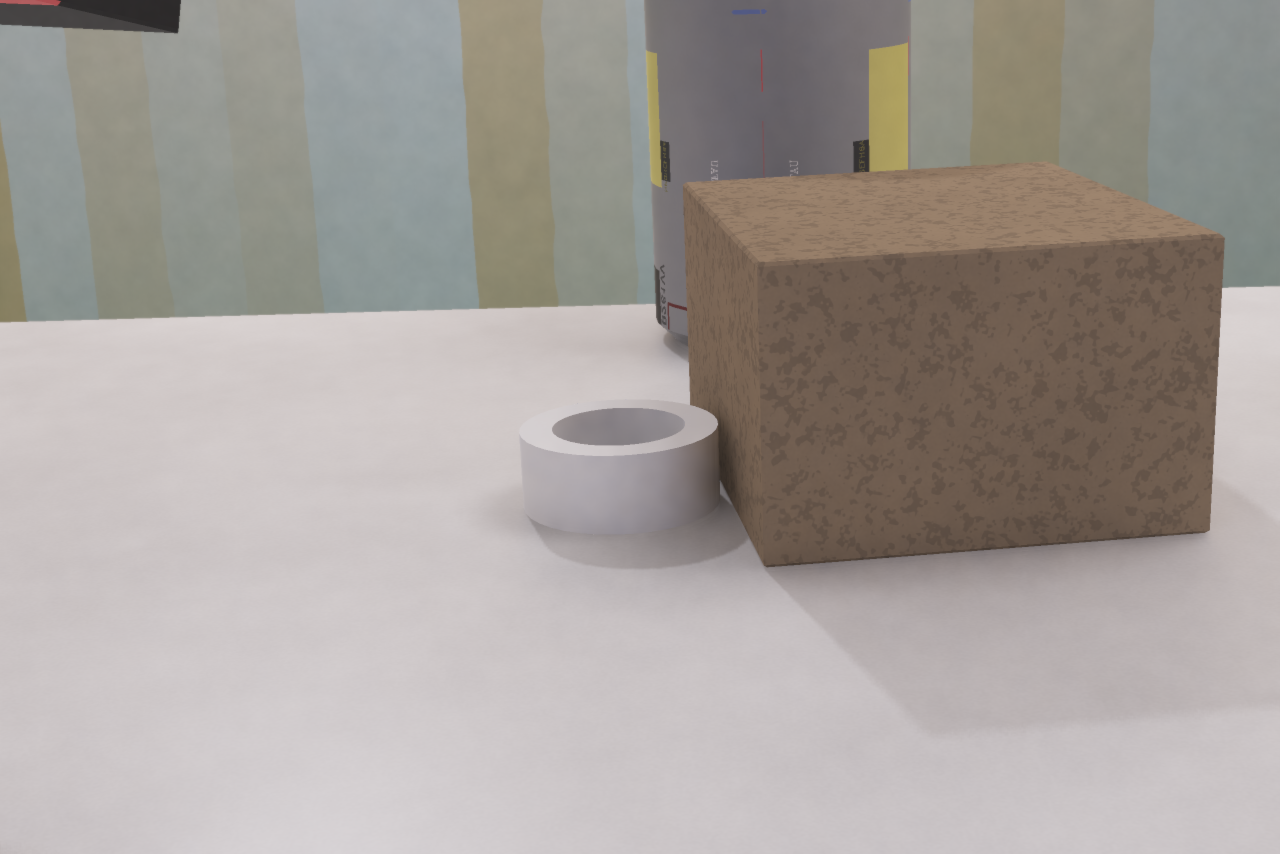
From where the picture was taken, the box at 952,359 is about 38.3 cm away.
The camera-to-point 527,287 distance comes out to 370.7 cm.
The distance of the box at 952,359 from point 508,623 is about 10.9 cm.
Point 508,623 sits 36.8 cm from the camera.
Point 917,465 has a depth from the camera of 38.9 cm.
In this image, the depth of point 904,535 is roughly 39.3 cm.
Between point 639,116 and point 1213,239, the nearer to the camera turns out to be point 1213,239.
